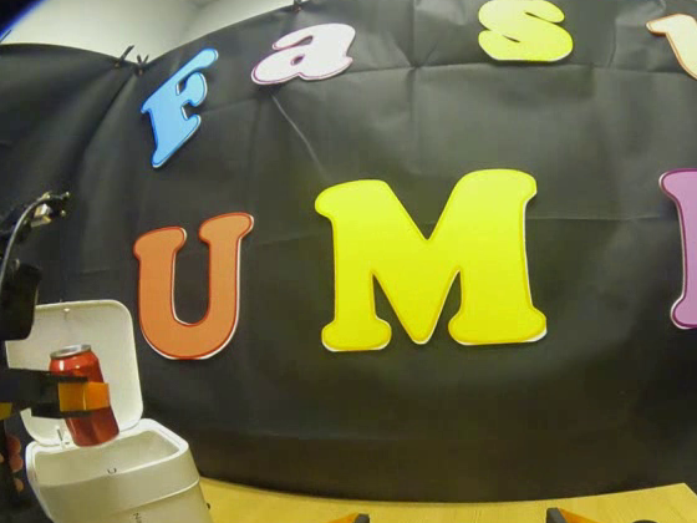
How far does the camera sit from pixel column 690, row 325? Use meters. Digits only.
0.446

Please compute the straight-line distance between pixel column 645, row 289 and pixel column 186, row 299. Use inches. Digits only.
31.7

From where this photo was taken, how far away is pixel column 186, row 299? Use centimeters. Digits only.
73.5

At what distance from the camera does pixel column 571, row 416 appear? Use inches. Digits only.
20.1

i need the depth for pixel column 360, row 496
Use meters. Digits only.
0.635

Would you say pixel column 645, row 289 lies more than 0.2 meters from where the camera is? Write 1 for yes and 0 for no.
1

